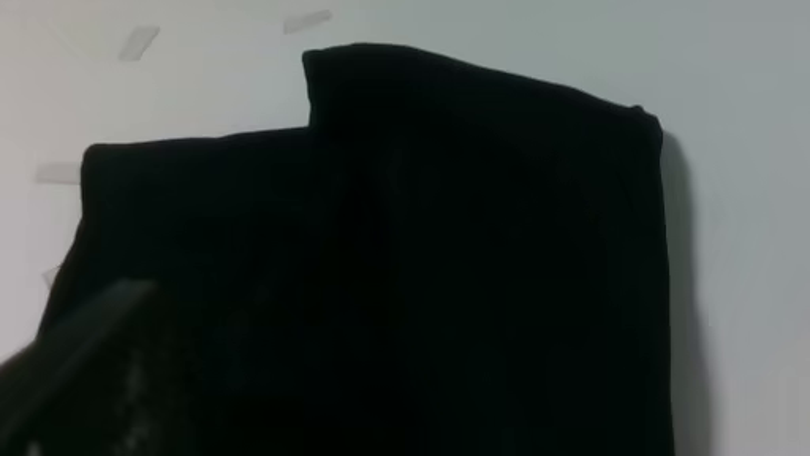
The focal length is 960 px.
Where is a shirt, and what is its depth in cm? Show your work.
Position in the image: (394, 255)
Edge pixels: (67, 261), (666, 261)
Apparent size = 666 − 67 = 599 px
Real size ≈ 29.7 cm
Depth = focal length × real size ÷ apparent size = 960 × 29.7 ÷ 599 = 47.6 cm
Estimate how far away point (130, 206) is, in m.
0.504
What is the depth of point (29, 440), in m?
0.089
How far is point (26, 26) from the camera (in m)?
0.661
